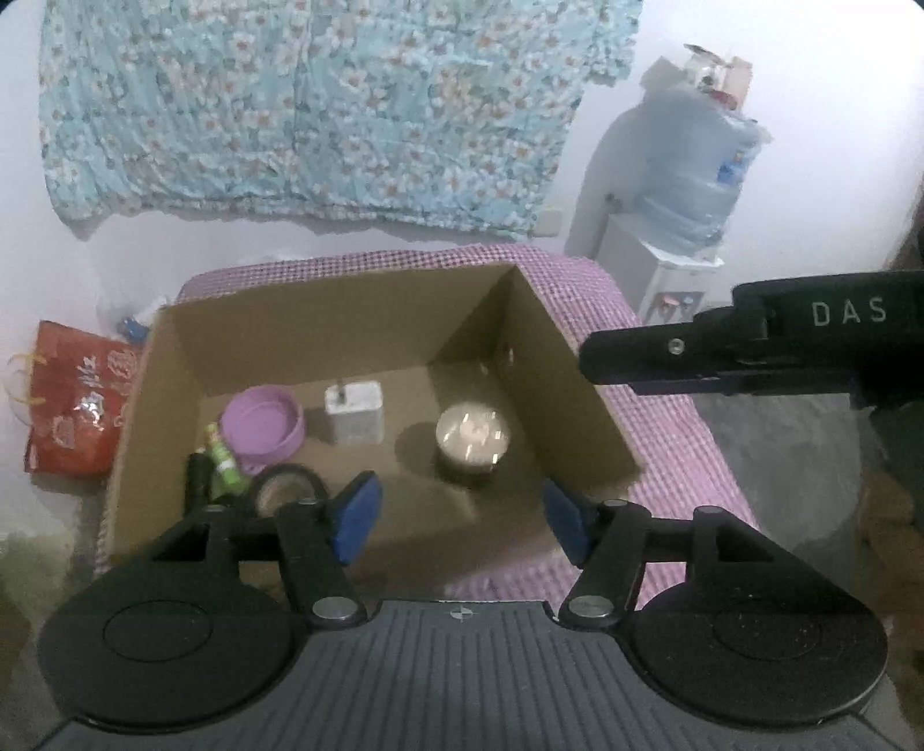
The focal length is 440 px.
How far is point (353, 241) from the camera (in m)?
0.971
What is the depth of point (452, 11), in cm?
62.4
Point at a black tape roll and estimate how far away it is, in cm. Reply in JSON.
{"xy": [283, 489], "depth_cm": 30.0}
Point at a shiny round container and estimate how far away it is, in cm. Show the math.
Location: (472, 442)
Endpoints: (437, 421), (504, 454)
Span in the image = sqrt((504 - 437)^2 + (454 - 421)^2) = 75 px
Physical span: about 5.5 cm
Depth = focal length * physical span / span in the image = 440 * 5.5 / 75 = 32.3 cm
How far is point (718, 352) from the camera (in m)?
0.117
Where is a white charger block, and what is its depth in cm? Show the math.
Location: (354, 413)
Endpoints: (326, 414), (383, 412)
Span in the image = sqrt((383 - 326)^2 + (414 - 412)^2) = 57 px
Physical span: about 4.3 cm
Depth = focal length * physical span / span in the image = 440 * 4.3 / 57 = 33.2 cm
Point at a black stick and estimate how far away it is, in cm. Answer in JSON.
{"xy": [196, 479], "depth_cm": 28.0}
